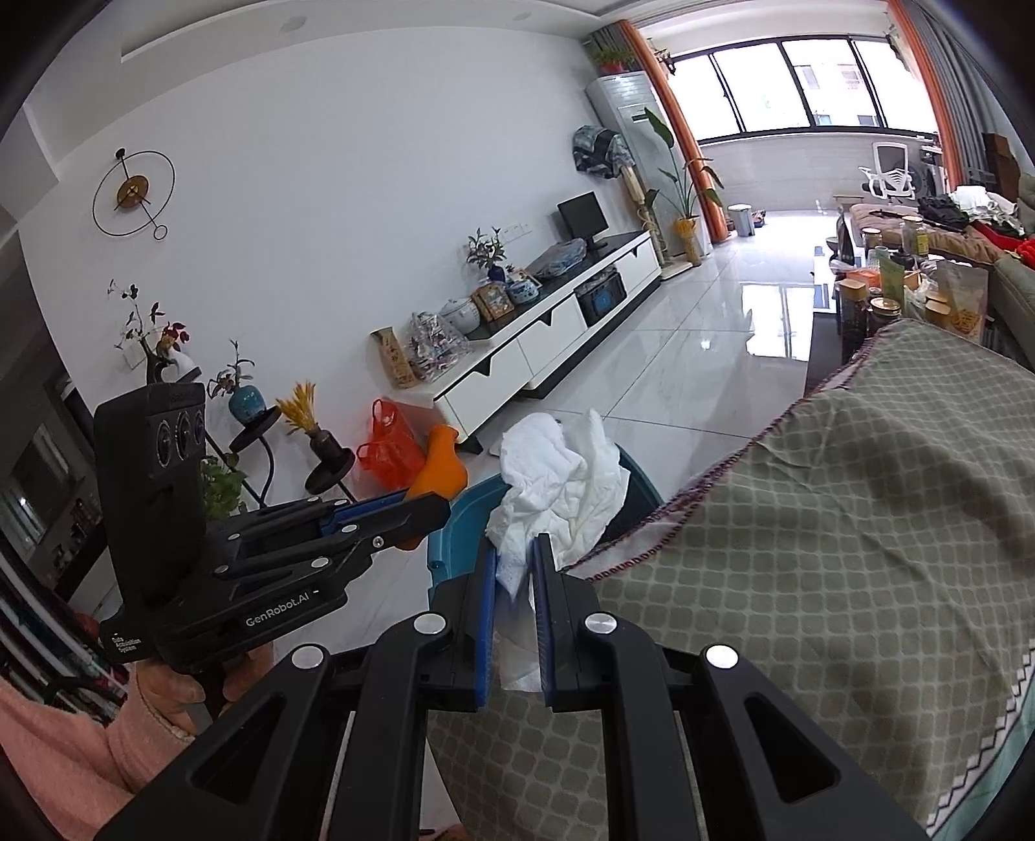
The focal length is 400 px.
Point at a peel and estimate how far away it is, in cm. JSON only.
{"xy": [440, 468], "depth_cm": 19.7}
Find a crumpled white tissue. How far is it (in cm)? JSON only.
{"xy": [559, 482], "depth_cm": 13.3}
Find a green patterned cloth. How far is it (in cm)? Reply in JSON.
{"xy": [841, 550], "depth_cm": 13.2}
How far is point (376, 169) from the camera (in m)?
1.455
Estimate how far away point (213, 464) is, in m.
1.134
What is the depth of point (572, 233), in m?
2.253
